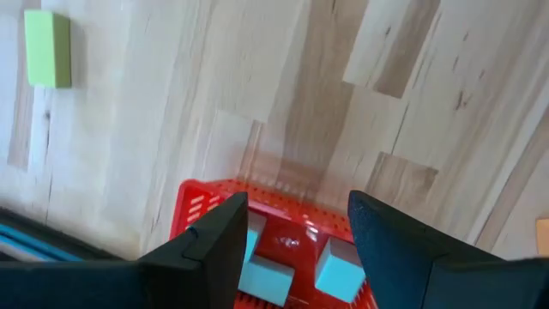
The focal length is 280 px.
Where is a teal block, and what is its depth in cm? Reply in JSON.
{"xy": [340, 275], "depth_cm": 19.9}
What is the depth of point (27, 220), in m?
0.289
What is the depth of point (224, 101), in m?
0.225
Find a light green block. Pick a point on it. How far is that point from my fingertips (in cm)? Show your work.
Where the fingertips would meet: at (302, 205), depth: about 11.0 cm
Light green block: at (46, 25), depth: about 22.9 cm
Forward = object depth - fingertip depth = 22.9 - 11.0 = 11.9 cm
Right of the fingertips: about -20.1 cm
Down from the fingertips: about -12.9 cm
Total distance = sqrt(forward^2 + right^2 + down^2) = sqrt(11.9^2 + (-20.1)^2 + (-12.9)^2) = 26.7 cm
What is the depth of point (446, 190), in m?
0.204
